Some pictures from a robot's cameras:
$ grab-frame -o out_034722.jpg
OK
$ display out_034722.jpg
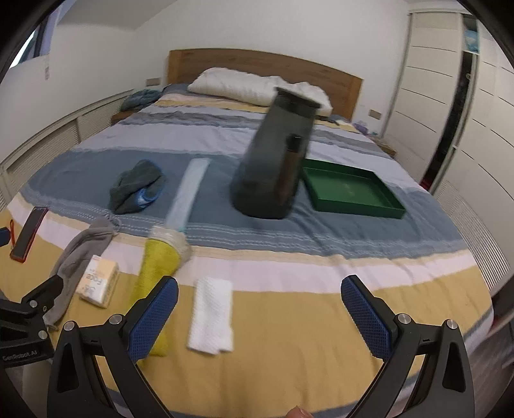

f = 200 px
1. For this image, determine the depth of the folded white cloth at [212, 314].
0.24 m.
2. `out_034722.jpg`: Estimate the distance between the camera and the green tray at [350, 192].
0.60 m.
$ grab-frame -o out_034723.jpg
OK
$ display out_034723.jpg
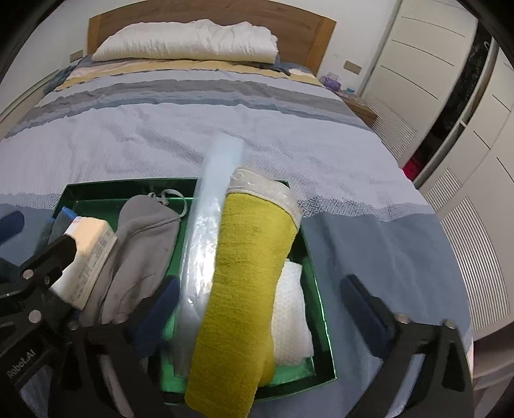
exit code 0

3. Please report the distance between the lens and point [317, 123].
0.47 m.
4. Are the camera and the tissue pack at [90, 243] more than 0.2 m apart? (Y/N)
N.
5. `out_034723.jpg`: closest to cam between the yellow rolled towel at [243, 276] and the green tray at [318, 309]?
The yellow rolled towel.
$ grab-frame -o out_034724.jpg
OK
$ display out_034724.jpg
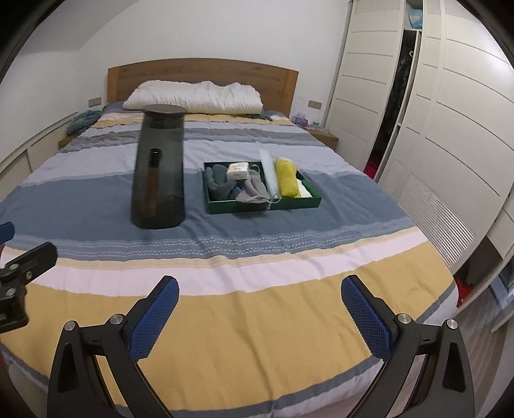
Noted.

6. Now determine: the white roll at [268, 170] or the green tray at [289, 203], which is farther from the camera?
The white roll.
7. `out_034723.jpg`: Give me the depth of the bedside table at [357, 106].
1.14 m.
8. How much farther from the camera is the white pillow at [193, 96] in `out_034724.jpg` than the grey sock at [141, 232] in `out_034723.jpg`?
1.05 m.
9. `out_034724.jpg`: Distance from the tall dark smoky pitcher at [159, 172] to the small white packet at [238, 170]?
0.23 m.
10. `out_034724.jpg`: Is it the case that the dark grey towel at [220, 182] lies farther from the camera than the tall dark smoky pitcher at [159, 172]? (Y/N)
Y.
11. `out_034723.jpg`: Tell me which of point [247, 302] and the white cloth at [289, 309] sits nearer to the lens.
Point [247, 302].
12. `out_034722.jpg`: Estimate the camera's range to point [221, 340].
0.22 m.
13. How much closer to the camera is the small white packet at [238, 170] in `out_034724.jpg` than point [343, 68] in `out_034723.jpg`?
0.63 m.
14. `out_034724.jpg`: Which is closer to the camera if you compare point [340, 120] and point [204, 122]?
Point [204, 122].
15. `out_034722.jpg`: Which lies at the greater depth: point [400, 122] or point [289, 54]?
Point [400, 122].
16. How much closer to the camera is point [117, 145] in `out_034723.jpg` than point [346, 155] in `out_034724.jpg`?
1.60 m.
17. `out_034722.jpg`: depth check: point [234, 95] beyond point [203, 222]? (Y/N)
Y.
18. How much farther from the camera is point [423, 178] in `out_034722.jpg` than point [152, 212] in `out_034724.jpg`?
1.07 m.
